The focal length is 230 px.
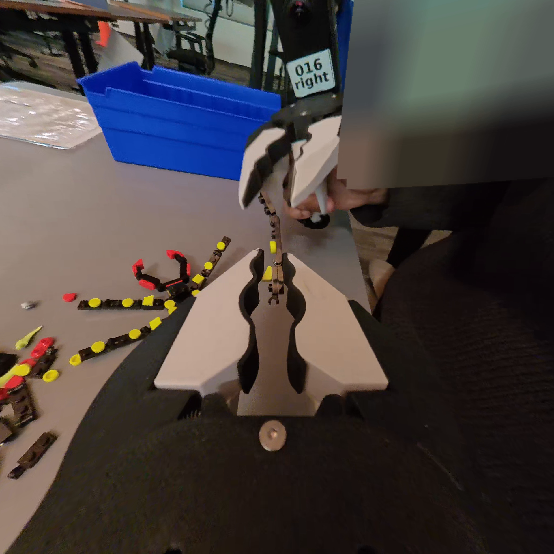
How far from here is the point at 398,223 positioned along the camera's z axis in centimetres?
33.1

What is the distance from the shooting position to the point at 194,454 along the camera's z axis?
0.05 metres

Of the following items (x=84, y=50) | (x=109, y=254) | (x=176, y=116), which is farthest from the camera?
(x=84, y=50)

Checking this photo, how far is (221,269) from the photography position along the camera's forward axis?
266 mm

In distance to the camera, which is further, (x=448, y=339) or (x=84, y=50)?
(x=84, y=50)

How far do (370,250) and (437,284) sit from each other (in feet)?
4.76

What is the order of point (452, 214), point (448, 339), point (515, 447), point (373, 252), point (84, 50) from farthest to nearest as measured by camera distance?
point (84, 50) → point (373, 252) → point (452, 214) → point (448, 339) → point (515, 447)

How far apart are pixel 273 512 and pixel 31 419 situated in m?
0.19

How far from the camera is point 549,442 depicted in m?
0.14

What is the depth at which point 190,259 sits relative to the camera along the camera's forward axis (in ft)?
0.88

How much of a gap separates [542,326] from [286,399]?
189 millimetres

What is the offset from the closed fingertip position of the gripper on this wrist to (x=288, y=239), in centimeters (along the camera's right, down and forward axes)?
(1.7, -3.8, 17.7)

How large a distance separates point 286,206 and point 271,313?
127mm

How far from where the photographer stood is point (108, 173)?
13.85 inches

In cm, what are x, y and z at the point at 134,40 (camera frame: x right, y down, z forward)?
(-277.7, -459.6, 452.4)

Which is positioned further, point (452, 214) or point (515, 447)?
point (452, 214)

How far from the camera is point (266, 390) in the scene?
0.19 metres

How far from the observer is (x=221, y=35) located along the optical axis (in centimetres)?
495.9

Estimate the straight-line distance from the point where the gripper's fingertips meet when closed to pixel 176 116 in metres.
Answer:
0.31

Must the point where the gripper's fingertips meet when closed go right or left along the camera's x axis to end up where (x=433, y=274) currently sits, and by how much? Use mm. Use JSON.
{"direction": "right", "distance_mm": 173}

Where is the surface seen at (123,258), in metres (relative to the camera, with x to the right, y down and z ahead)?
(-0.166, -0.020, 0.250)

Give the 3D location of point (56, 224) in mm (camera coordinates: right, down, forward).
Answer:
(-250, -60, 264)

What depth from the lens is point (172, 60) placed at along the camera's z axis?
3.87 meters

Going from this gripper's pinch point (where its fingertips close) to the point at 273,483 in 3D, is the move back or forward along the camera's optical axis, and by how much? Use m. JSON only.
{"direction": "back", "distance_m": 0.109}

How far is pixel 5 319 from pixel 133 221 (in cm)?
15.3

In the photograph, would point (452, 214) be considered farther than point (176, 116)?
No

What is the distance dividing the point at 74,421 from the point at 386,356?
0.20 m
